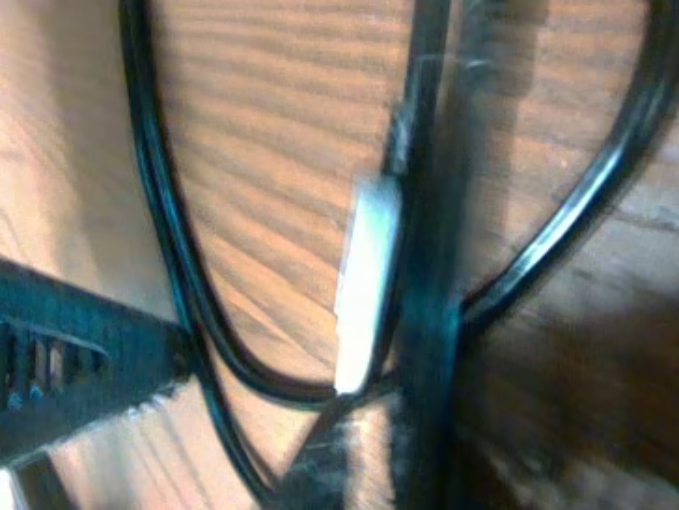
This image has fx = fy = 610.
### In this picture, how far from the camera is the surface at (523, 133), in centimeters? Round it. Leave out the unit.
7

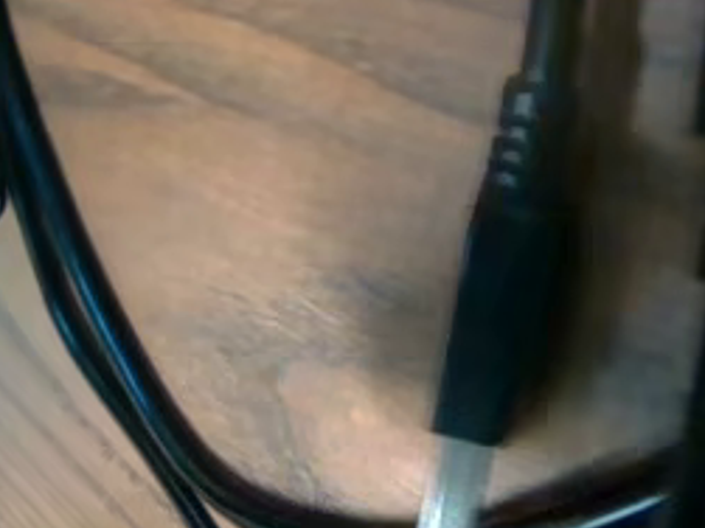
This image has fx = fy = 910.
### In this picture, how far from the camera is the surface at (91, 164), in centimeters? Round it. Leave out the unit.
15

